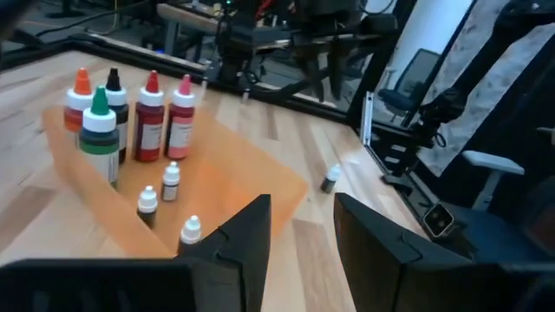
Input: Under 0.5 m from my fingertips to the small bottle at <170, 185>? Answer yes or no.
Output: Yes
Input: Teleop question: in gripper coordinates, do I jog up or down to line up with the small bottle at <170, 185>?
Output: Down
